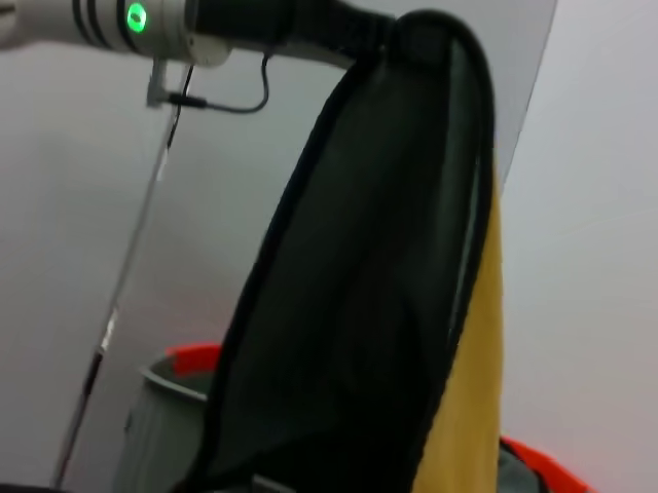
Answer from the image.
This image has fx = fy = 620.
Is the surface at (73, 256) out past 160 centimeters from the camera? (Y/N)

N

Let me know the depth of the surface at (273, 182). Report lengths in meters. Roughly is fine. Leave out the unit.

0.69

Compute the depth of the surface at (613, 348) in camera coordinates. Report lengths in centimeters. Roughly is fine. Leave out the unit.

58

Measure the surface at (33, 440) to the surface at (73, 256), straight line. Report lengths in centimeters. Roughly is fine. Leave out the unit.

19

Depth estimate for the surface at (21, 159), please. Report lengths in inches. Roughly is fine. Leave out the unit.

25

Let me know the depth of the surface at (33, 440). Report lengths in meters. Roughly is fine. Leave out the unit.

0.63

